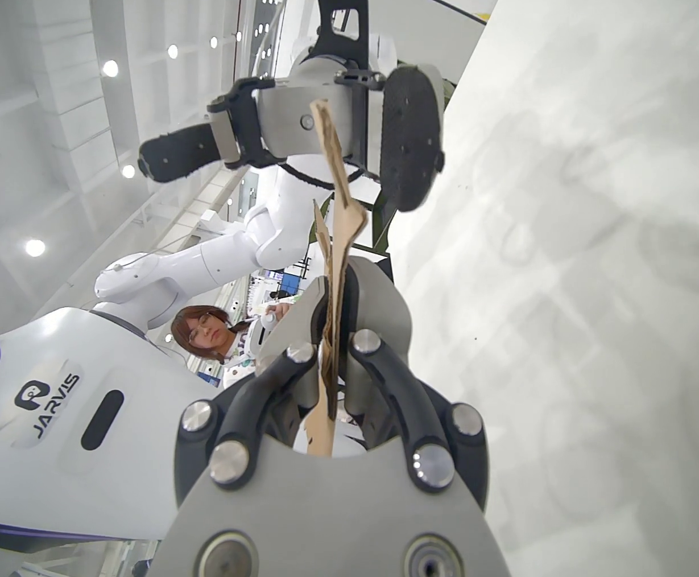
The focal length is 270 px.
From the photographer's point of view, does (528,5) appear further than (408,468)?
Yes

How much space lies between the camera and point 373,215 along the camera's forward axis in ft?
4.52

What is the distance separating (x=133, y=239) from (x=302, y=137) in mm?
5660

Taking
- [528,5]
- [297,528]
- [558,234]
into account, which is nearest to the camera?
[297,528]

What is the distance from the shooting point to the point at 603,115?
0.20 m

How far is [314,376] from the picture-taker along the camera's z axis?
81mm

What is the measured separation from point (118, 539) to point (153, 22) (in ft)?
20.46

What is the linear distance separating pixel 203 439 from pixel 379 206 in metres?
1.36

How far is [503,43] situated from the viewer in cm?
33.8

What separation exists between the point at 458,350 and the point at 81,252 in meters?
5.42

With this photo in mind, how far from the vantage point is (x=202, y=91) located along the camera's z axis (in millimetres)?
4999

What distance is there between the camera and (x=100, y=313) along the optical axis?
401 millimetres

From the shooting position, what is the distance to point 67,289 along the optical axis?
3.59m

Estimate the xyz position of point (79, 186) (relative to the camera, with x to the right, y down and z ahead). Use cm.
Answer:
(-389.8, -145.9, 350.3)

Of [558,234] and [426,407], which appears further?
[558,234]

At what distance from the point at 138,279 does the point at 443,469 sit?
54.0cm

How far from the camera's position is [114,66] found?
3395 mm

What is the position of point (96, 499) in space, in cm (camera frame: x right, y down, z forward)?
(-28.2, 23.8, 27.7)

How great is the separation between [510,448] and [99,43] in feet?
20.13

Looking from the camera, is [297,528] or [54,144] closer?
[297,528]

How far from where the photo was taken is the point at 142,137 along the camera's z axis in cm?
411.9

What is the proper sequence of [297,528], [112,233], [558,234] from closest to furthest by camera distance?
[297,528] → [558,234] → [112,233]

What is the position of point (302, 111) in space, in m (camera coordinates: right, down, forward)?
(-0.027, -0.101, 0.146)
